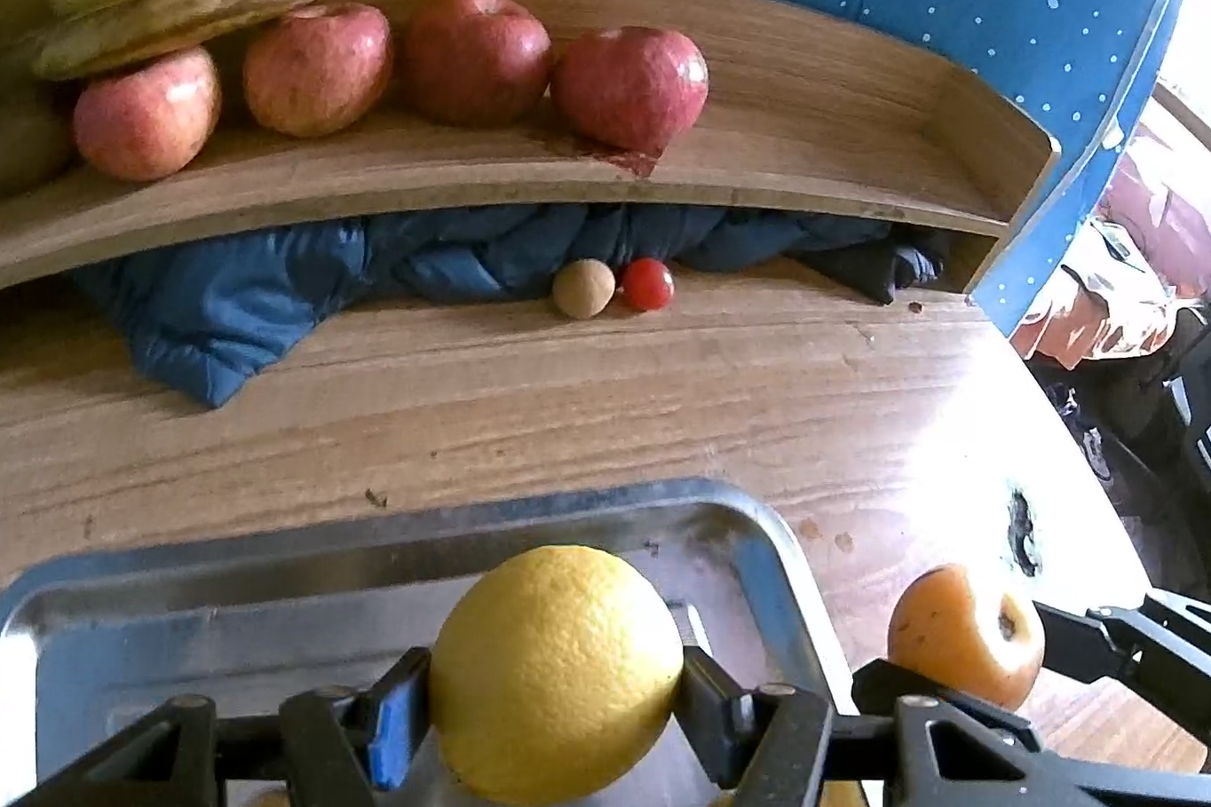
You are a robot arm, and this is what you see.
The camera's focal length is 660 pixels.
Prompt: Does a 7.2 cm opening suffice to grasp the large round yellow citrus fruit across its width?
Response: yes

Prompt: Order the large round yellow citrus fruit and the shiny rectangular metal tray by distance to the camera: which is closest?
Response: the large round yellow citrus fruit

